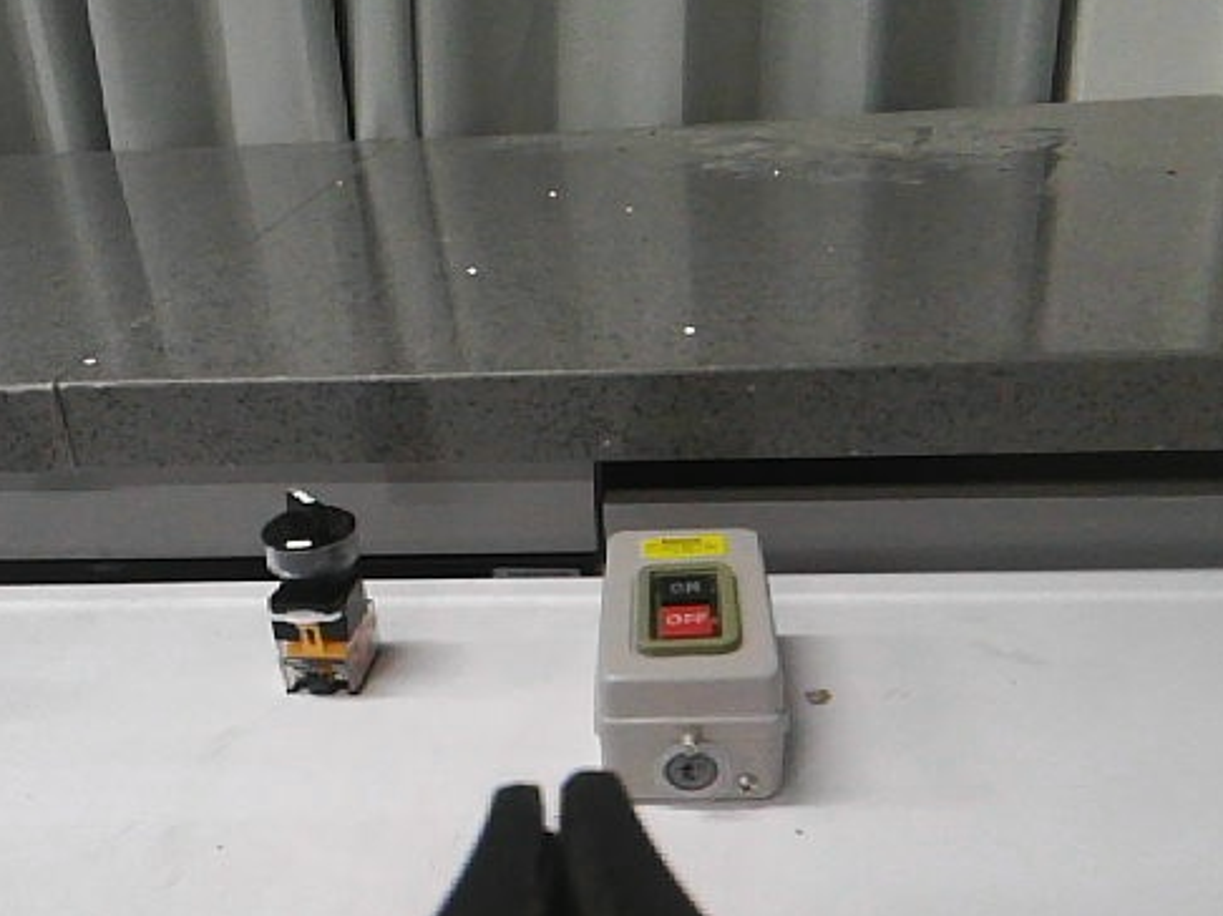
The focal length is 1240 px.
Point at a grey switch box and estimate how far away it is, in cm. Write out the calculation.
Pixel: (693, 658)
Edges: (597, 666), (783, 666)
Size in the image = 783 − 597 = 186 px
True size ≈ 5.7 cm
Distance from the camera = focal length × true size ÷ size in the image = 1240 × 5.7 ÷ 186 = 38.0 cm
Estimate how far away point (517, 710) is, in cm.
45.2
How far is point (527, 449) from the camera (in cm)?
50.8
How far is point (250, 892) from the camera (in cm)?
37.7
